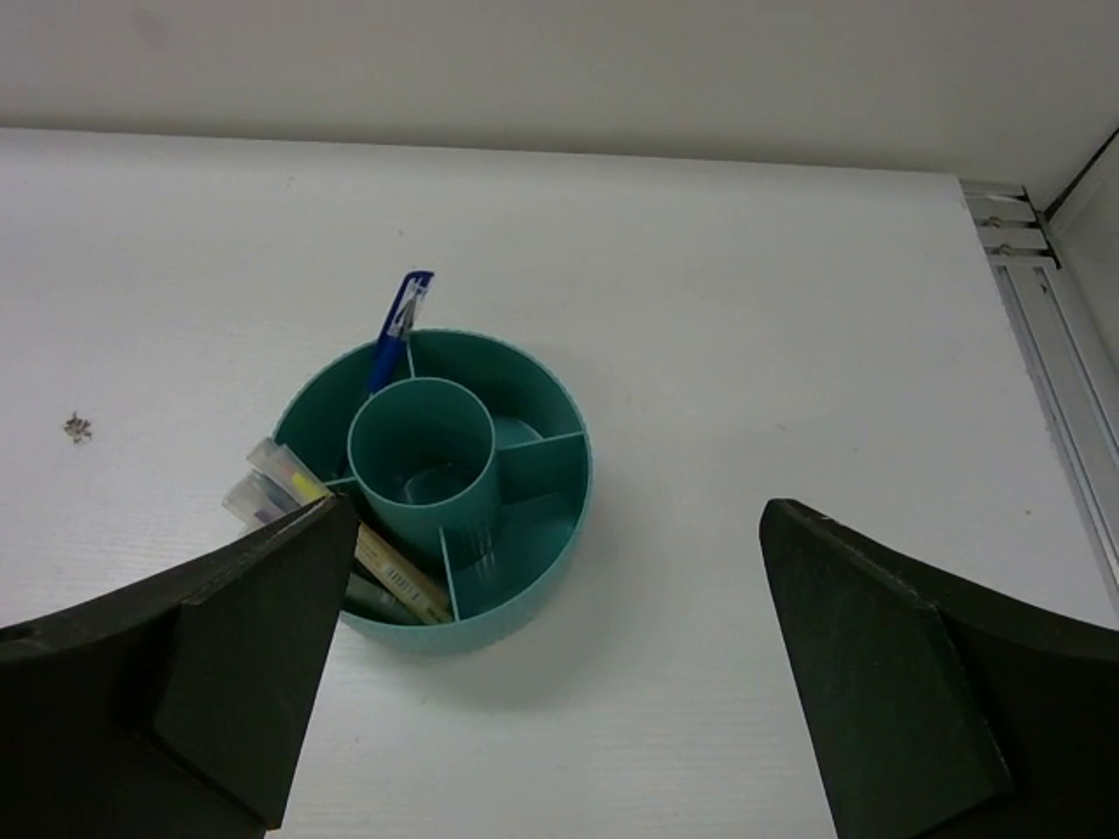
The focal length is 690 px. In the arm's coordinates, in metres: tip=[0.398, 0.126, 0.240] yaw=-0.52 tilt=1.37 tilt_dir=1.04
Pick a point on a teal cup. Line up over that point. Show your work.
Teal cup: at (422, 436)
Where the gripper would land: (538, 682)
Offset right in the image ≈ -0.059 m
Offset up in the image ≈ 0.100 m
Image right, in the arm's axes = (cos(yaw), sin(yaw)) = (cos(-0.52), sin(-0.52)) = (0.868, -0.497)
Image up, in the arm's axes = (-sin(yaw), cos(yaw)) = (0.497, 0.868)
Move = offset right × image right + offset up × image up = -0.059 × (0.868, -0.497) + 0.100 × (0.497, 0.868) = (-0.002, 0.116) m
Goal = tip + move = (0.398, 0.126) + (-0.002, 0.116) = (0.396, 0.242) m
Length of the move = √((-0.002)² + 0.116²) = 0.116 m
Lined up to begin with (within 0.02 m)? 0.116 ≥ 0.02, so no
